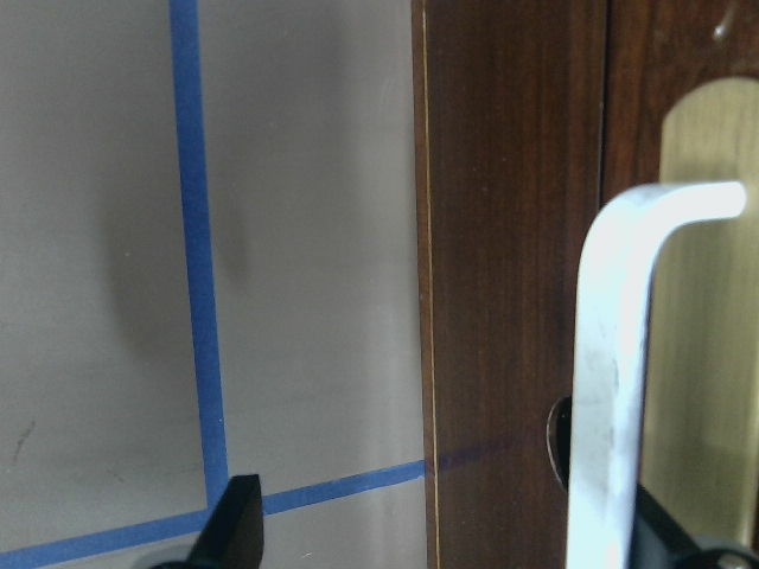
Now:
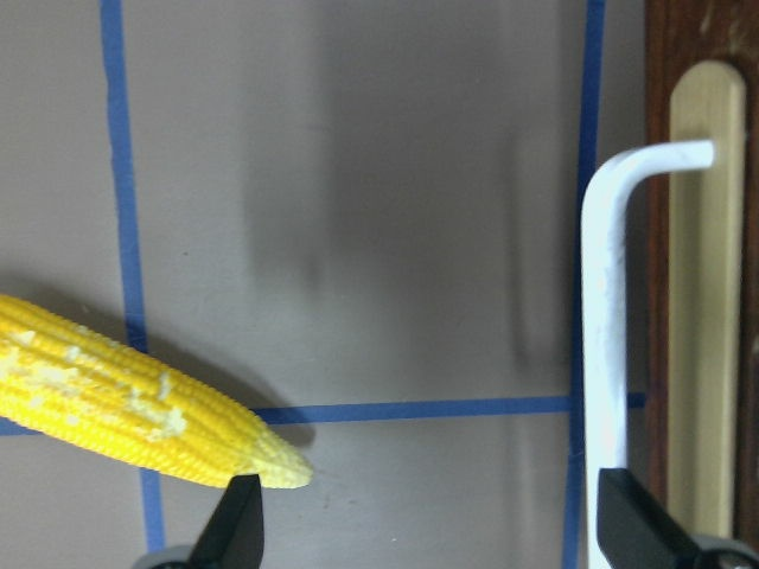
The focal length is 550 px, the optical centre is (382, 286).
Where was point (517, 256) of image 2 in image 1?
[106, 336]
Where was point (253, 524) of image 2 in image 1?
on the gripper
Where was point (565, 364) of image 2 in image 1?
[198, 467]
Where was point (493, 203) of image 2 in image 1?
[56, 264]
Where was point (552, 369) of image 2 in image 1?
[180, 476]
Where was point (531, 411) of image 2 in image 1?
[157, 536]
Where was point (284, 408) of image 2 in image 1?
out of view
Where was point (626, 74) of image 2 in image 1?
[240, 86]
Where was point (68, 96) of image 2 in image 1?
out of view
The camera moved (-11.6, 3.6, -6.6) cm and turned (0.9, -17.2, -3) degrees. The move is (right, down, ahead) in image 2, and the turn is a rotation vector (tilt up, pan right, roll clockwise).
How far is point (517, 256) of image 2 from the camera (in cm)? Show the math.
Match in image 1: (106, 336)
Lens distortion: small
Without the rotation = (106, 336) rotated by (-0.9, 17.2, 3) degrees = (288, 331)
Shift in x = 288 − 517 = -229 px
Pixels from centre = 288 − 382 = -94 px
Depth = (focal length × move right − pixels from centre × move ahead) ÷ shift = (550 × (-11.6) − (-94) × (-6.6)) ÷ (-229) = (-6380 − 620.4) ÷ (-229) = -7000.4 ÷ (-229) = 30.6 cm
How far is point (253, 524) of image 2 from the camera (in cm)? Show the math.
Match in image 1: it moves with the camera, so can't triangulate
Estimated depth ≈ 13.6 cm
